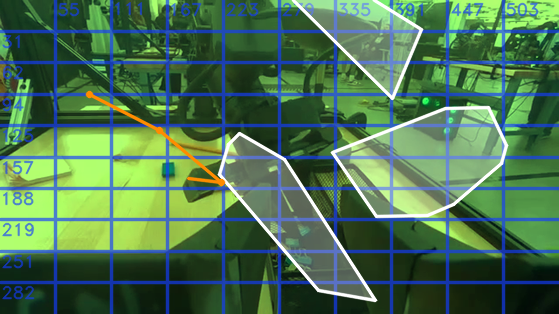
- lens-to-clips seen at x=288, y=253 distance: 0.32 metres
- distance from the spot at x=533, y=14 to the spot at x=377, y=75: 1.91 metres
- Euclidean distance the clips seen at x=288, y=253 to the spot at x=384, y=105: 3.58 metres
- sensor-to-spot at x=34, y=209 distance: 0.38 metres
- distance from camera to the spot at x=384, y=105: 3.56 metres
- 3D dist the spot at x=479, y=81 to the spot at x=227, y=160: 3.42 metres
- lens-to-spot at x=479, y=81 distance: 3.01 metres
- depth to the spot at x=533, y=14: 2.93 metres
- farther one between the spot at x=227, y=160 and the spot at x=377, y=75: the spot at x=377, y=75
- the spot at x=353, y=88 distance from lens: 4.26 metres
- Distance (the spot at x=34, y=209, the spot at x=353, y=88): 4.28 metres
